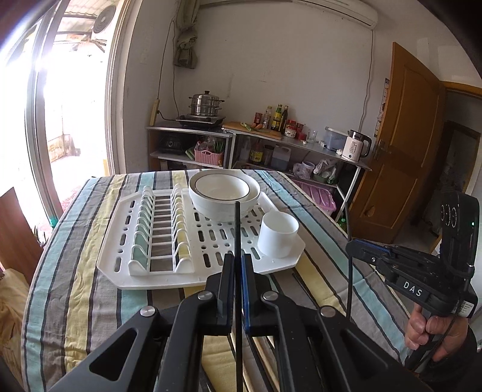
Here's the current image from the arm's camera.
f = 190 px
width of the white holder cup - 0.064 m.
estimated depth of the white holder cup - 0.302 m.
Euclidean distance the white drying rack near column 158, row 242 to the white holder cup near column 282, row 234 - 0.225 m.
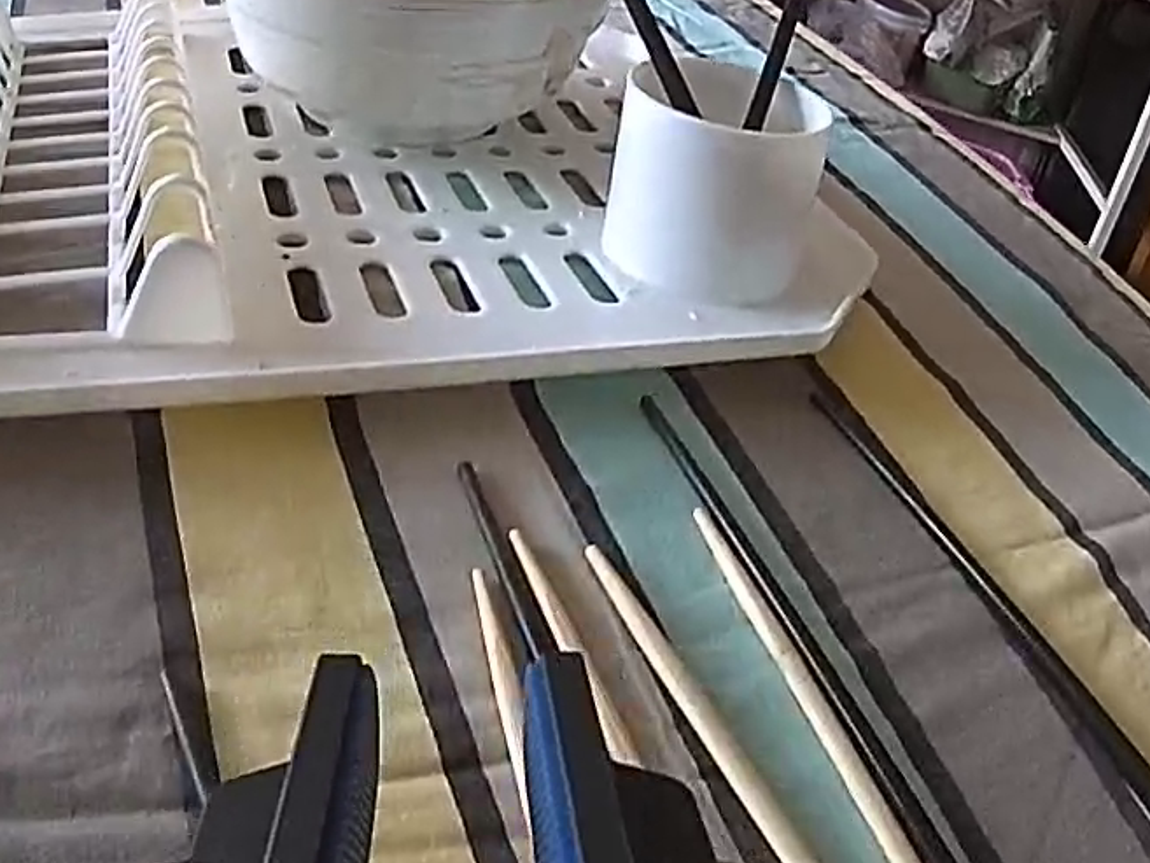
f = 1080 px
estimated depth of the white holder cup - 0.317 m.
Euclidean distance the white holder cup near column 711, row 205 to the thin black chopstick near column 671, row 79 - 0.052 m.
